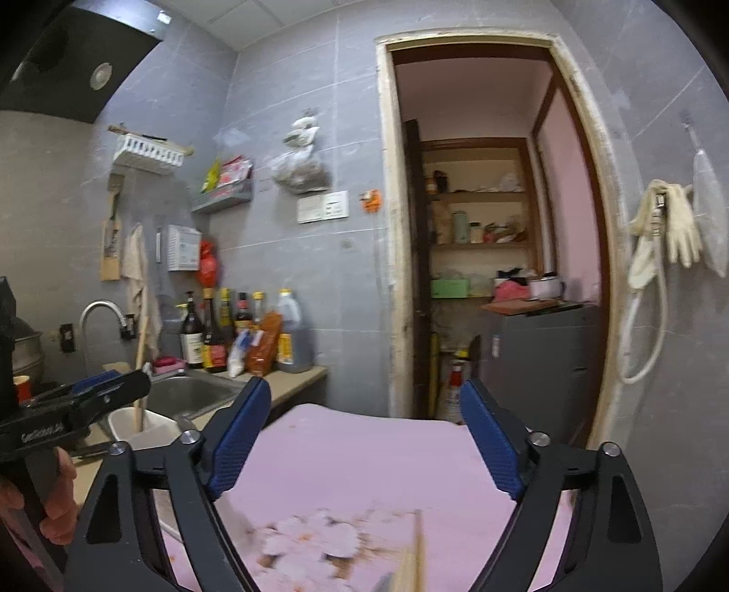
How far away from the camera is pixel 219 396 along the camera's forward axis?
69.7cm

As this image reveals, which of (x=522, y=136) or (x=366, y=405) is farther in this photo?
(x=522, y=136)

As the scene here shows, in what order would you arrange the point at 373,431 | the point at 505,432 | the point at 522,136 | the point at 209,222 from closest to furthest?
the point at 505,432, the point at 373,431, the point at 209,222, the point at 522,136

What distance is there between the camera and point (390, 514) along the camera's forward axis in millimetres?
257

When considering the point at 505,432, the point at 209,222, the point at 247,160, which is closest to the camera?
the point at 505,432

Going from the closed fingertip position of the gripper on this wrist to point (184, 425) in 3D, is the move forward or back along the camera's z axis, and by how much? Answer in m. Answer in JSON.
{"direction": "forward", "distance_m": 0.079}

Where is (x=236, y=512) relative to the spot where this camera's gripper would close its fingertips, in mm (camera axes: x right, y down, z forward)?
(-153, 216, 117)

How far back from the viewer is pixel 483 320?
1362 mm

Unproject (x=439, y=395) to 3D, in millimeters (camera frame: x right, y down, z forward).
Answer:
(514, 603, 1739)

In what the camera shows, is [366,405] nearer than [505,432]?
No

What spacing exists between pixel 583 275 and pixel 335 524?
4.925 feet

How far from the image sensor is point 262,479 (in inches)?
12.53

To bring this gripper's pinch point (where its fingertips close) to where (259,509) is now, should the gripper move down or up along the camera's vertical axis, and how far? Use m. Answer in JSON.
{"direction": "down", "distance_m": 0.213}

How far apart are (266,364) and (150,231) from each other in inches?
24.65

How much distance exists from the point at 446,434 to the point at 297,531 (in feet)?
0.93

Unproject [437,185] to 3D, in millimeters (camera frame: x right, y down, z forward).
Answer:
(566, -891, 1920)

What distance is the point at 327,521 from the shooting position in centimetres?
24.6

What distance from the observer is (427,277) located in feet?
5.27

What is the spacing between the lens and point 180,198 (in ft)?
2.80

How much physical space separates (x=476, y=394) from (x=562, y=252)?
1802 millimetres

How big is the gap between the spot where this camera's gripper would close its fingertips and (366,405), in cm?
77.3

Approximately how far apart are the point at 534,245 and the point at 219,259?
6.293 feet

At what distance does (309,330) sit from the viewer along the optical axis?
2.913ft

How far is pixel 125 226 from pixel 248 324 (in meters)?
0.56

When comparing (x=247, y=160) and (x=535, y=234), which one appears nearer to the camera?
(x=247, y=160)

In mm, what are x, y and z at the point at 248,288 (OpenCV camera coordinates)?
(-413, -59, 963)

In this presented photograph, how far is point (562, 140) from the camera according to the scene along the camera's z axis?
104.6 centimetres
